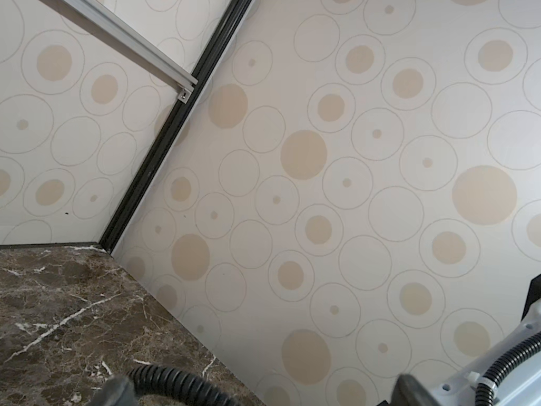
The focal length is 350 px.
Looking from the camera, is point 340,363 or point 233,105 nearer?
point 340,363

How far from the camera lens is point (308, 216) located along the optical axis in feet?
2.525

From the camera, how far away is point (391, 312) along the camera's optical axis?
0.709m

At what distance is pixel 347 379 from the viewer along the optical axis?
72.6 cm

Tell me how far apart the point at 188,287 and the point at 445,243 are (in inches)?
22.31

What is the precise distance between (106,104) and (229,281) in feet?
1.447

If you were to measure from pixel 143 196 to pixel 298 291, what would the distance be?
452 millimetres

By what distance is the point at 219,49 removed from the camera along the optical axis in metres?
0.840

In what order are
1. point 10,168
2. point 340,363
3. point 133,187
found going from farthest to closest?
point 133,187, point 340,363, point 10,168

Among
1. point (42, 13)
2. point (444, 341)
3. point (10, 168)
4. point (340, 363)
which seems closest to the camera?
point (42, 13)

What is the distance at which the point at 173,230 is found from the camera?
0.868 metres

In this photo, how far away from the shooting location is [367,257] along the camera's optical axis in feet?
2.390

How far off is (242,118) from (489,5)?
538mm

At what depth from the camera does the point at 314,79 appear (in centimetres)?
78.3

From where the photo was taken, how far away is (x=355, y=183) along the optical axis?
2.442 ft

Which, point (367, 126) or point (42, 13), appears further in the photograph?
point (367, 126)

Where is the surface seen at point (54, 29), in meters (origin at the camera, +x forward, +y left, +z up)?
(0.537, 0.339, 0.254)

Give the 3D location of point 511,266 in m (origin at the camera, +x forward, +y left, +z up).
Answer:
(0.654, -0.434, -0.106)

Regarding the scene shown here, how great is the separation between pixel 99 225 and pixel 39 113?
13.33 inches

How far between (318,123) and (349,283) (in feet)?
1.070

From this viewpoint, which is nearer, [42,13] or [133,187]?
[42,13]

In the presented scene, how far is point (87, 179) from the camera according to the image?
0.758 metres

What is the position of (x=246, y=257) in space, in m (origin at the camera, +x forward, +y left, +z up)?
(0.807, 0.056, -0.115)
